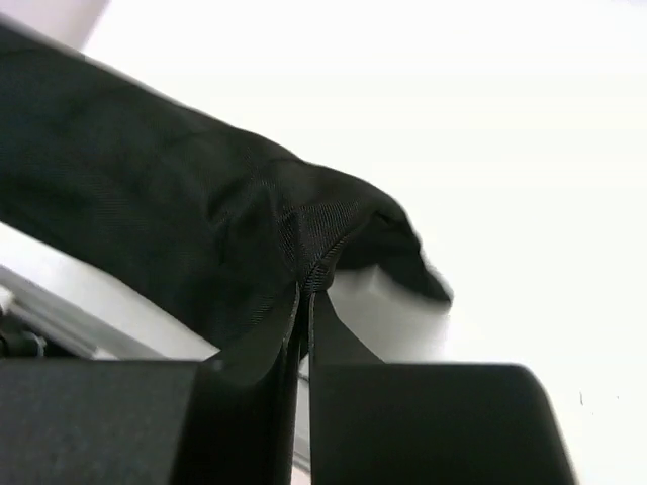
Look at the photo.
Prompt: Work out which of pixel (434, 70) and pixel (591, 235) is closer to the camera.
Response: Pixel (591, 235)

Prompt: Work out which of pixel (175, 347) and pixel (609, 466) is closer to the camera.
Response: Pixel (609, 466)

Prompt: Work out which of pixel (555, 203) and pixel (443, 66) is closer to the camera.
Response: Pixel (555, 203)

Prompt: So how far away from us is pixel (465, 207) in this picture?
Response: Approximately 18.2 inches

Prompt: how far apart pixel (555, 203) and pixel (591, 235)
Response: Approximately 2.0 inches

